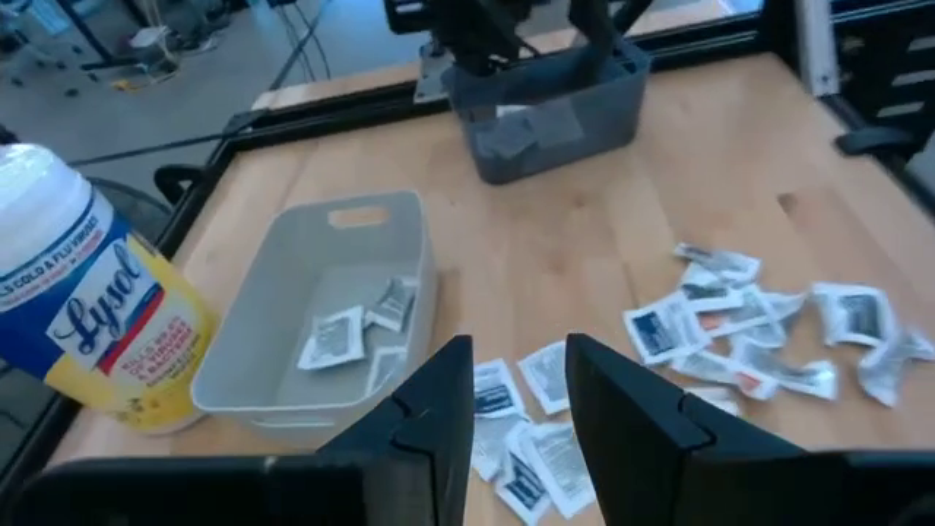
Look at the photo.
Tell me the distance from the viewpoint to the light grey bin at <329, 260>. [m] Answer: 0.451 metres
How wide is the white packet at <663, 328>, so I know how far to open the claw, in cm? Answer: 5.1 centimetres
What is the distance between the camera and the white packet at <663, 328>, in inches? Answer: 13.6 inches
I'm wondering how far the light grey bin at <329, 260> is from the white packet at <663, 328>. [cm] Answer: 30.0 centimetres
